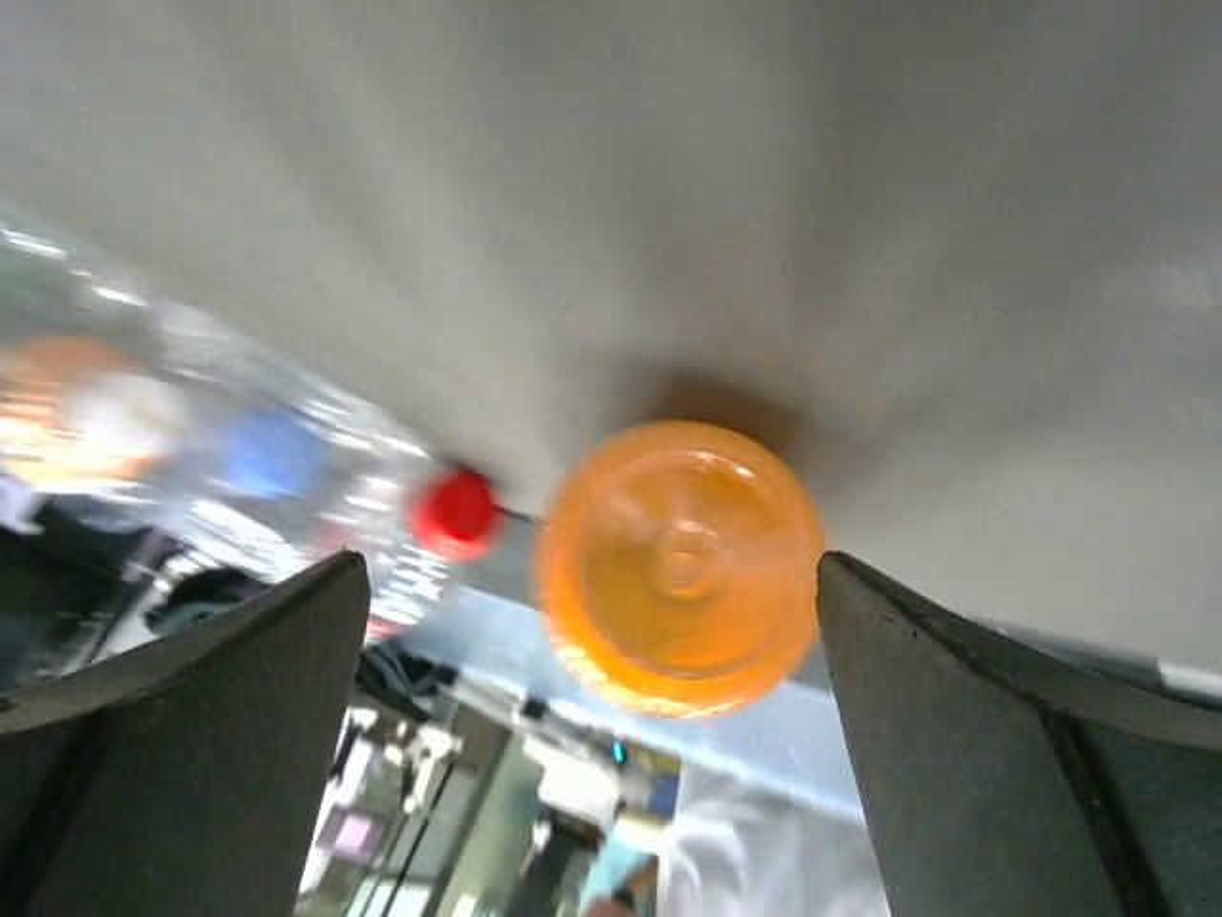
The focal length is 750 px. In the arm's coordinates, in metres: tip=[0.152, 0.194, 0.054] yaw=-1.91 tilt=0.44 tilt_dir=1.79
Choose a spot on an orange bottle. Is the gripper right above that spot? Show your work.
Orange bottle: pixel (680, 543)
Spot straight below the gripper: (653, 423)
Gap right in the image ≈ 0.014 m
Gap up in the image ≈ -0.018 m
Image right, in the arm's axes = (cos(yaw), sin(yaw)) = (cos(-1.91), sin(-1.91)) = (-0.333, -0.943)
Image up, in the arm's axes = (-sin(yaw), cos(yaw)) = (0.943, -0.333)
Move = gap right × image right + gap up × image up = 0.014 × (-0.333, -0.943) + (-0.018) × (0.943, -0.333) = (-0.022, -0.007) m
Target = tip + move = (0.152, 0.194) + (-0.022, -0.007) = (0.130, 0.187) m
Length of the move = √((-0.022)² + (-0.007)²) = 0.023 m
Lined up (within 0.02 m)? 0.023 ≥ 0.02, so no
